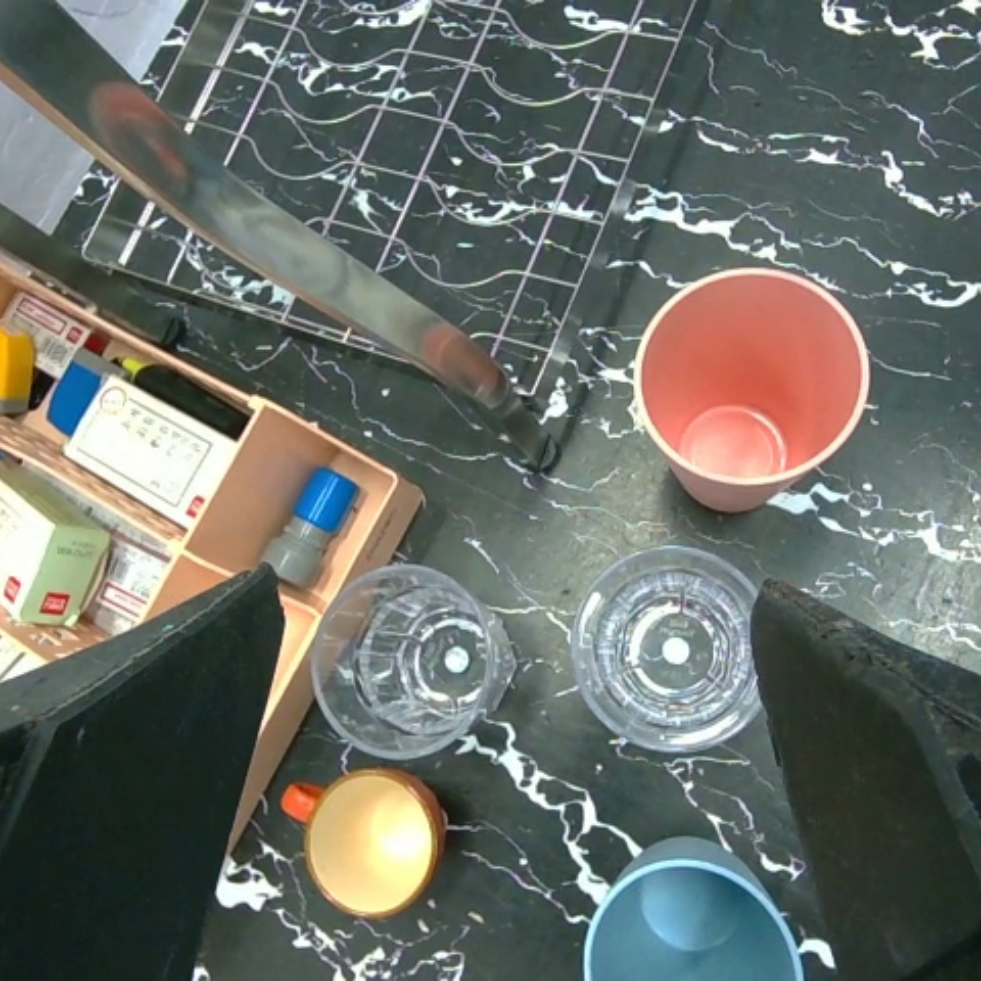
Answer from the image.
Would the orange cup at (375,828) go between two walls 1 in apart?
No.
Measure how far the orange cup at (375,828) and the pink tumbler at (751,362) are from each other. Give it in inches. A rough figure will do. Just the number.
11
